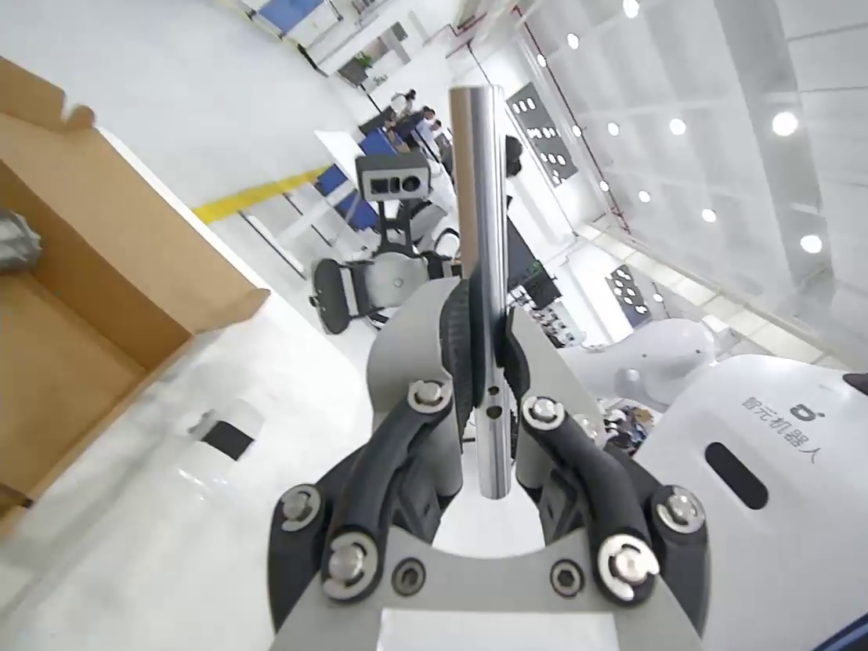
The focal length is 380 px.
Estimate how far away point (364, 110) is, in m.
6.260
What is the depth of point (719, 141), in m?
4.034
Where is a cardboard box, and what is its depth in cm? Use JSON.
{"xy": [123, 287], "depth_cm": 34.6}
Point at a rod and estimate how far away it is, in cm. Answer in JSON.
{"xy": [475, 106], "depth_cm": 10.1}
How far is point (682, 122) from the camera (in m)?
4.344
